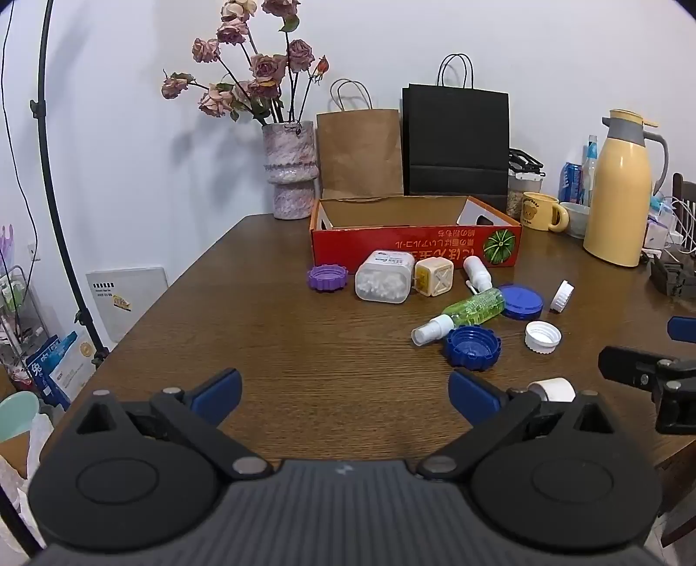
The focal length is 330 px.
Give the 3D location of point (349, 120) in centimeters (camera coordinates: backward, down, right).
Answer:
(-72.7, -42.2, 0.8)

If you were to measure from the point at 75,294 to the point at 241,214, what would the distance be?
541mm

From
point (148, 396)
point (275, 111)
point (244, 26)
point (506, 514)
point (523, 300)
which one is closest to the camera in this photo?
point (506, 514)

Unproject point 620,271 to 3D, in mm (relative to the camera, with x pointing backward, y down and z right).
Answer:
(-462, -37, 533)

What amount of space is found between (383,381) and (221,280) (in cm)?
32.7

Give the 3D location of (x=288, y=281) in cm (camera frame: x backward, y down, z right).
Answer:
(-47.2, -1.4, -8.4)

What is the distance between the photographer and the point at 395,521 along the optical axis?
0.04 m

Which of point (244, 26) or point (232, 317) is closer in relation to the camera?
point (232, 317)

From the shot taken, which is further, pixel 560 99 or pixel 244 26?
pixel 560 99

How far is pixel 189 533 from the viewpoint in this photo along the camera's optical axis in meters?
0.04

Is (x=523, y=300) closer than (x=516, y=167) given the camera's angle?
Yes

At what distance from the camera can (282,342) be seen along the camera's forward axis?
0.34m

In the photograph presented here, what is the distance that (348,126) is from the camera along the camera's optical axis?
733 mm

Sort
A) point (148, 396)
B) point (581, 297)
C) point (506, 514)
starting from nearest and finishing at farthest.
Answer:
point (506, 514) < point (148, 396) < point (581, 297)

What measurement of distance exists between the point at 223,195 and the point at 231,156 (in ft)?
0.39

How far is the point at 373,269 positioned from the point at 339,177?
0.47m

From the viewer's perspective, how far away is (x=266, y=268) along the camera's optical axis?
0.52m

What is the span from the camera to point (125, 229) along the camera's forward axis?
0.93 meters

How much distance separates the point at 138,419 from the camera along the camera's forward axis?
7.8 centimetres

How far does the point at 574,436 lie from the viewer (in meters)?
0.06

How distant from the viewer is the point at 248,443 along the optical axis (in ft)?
0.73

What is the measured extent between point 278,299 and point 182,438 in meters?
0.36

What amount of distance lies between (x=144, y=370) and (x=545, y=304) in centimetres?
49.9
